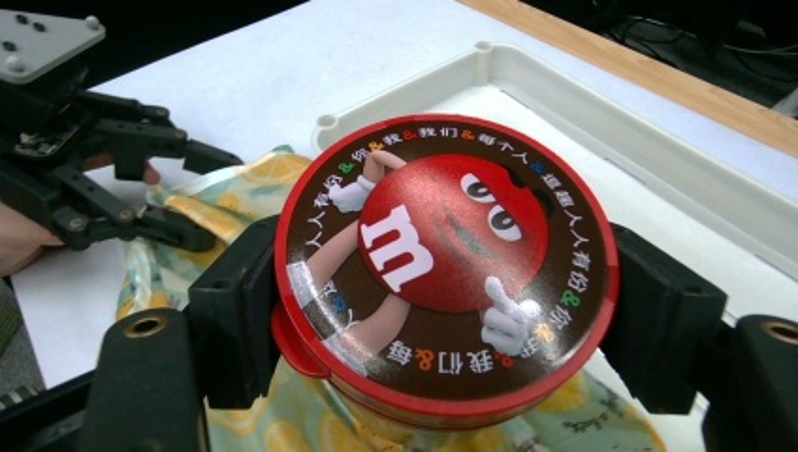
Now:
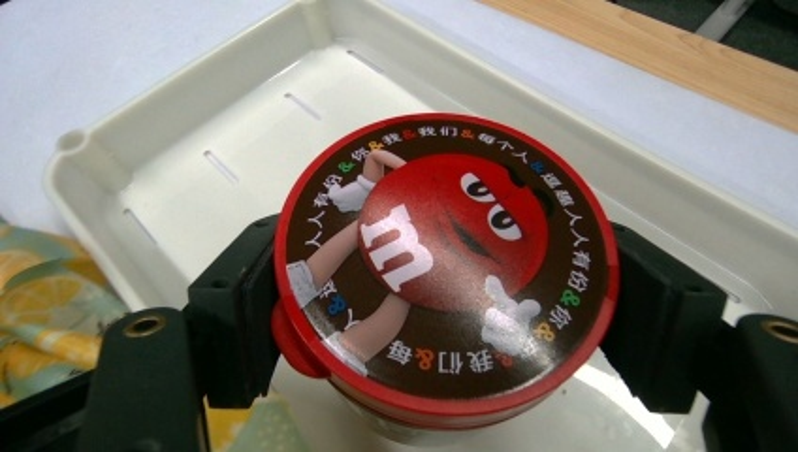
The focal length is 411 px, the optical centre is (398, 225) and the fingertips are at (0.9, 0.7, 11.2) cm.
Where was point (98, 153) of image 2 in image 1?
[338, 132]
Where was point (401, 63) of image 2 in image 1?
[544, 102]
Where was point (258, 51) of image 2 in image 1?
[441, 82]
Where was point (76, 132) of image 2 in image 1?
[329, 116]
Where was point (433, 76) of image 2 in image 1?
[571, 113]
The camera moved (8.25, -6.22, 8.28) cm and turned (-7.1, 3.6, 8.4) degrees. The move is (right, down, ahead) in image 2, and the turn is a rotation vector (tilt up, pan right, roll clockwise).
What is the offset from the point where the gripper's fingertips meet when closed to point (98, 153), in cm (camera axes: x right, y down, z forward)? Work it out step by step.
Match in image 1: (338, 132)
Lens distortion: small
With the camera's turn undone = (338, 132) rotated by (7.1, -3.6, -8.4) degrees = (291, 88)
Disparity in x = 291 - 98 = 193 px
Pixels from centre = 291 - 398 = -107 px
Depth = (focal length * move right - pixels from centre * move ahead) / disparity = (411 * 8.25 - (-107) * 8.28) / 193 = (3390.75 - (-885.96)) / 193 = 4276.71 / 193 = 22.2 cm
Right of the camera ~ -16.4 cm
Down from the camera ~ -3.9 cm
Offset = (right, down, depth) - fingertips = (-16.4, -3.9, 22.2) - (0.9, 0.7, 11.2) = (-17.3, -4.6, 11.0) cm
Would the fingertips close on that exact spot? no
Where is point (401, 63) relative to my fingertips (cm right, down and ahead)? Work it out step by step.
Match in image 1: (544, 102)
Lens distortion: small
With the camera's turn undone = (544, 102) rotated by (7.1, -3.6, -8.4) degrees = (498, 28)
Disparity in x = 498 - 401 = 97 px
Pixels from centre = 498 - 398 = 100 px
Depth = (focal length * move right - pixels from centre * move ahead) / disparity = (411 * 8.25 - 100 * 8.28) / 97 = (3390.75 - 828) / 97 = 2562.75 / 97 = 26.4 cm
Right of the camera = (x - centre x) * depth / focal length = (401 - 398) * 26.4 / 411 = 0.2 cm
Down from the camera = (y - centre y) * depth / focal length = (63 - 225) * 26.4 / 411 = -10.4 cm
Offset = (right, down, depth) - fingertips = (0.2, -10.4, 26.4) - (0.9, 0.7, 11.2) = (-0.7, -11.1, 15.2) cm
Would the fingertips close on that exact spot? no
